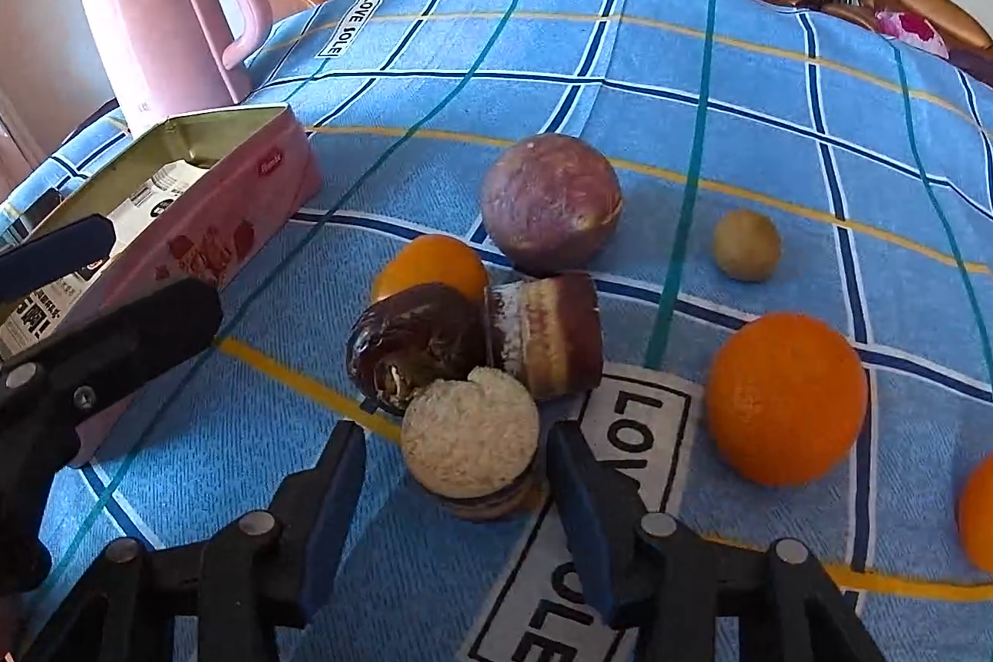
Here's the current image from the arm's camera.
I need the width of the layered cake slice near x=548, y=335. Approximately 27 millimetres.
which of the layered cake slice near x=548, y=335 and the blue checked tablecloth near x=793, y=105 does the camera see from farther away That would be the blue checked tablecloth.
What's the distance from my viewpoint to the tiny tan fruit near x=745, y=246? It's 141 millimetres away.
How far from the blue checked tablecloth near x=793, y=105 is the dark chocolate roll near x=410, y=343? ~277 millimetres
